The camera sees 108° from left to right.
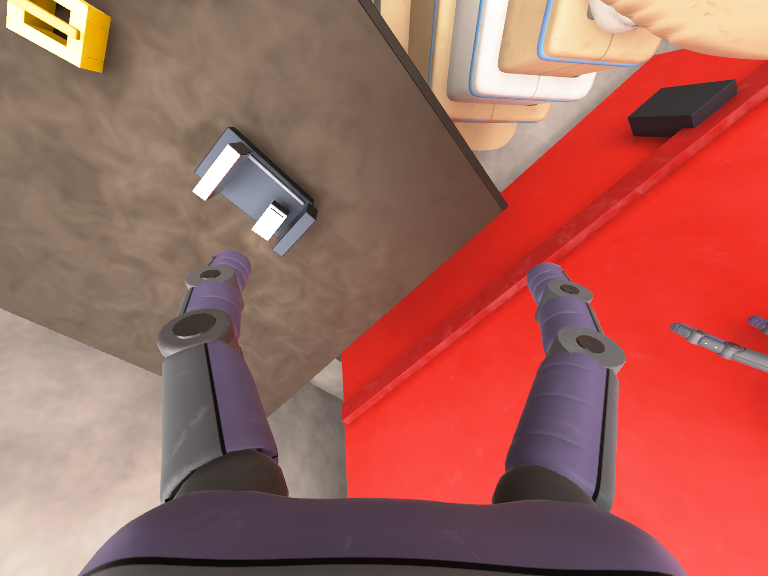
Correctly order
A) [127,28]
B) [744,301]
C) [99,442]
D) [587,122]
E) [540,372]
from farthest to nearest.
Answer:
[587,122]
[99,442]
[744,301]
[127,28]
[540,372]

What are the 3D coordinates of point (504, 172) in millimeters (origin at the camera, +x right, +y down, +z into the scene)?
(549, -526, 1284)

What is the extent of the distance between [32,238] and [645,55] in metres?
0.952

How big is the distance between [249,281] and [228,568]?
1.699 ft

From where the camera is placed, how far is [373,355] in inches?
45.63

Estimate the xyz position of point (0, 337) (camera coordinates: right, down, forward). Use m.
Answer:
(-1.139, 0.147, 0.838)

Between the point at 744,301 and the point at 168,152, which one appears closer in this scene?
the point at 168,152

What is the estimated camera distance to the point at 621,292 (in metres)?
0.637

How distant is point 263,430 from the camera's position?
0.062 meters

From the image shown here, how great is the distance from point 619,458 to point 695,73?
1164mm

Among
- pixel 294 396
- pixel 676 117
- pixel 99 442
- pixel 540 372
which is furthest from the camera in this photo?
pixel 294 396

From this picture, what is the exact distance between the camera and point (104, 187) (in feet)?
1.300

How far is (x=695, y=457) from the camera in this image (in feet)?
1.394

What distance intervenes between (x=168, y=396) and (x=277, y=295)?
1.569 feet

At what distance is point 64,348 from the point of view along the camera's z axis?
0.934 m

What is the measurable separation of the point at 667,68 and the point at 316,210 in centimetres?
135.6

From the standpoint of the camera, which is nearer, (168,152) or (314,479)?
(168,152)

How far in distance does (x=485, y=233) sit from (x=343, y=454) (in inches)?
53.09

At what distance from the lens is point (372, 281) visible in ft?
1.766

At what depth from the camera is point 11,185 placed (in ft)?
1.242

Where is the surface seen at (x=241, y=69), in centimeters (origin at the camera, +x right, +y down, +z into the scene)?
(-18.1, -27.7, 35.8)

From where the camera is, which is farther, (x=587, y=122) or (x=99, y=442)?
(x=587, y=122)

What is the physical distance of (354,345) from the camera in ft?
4.304
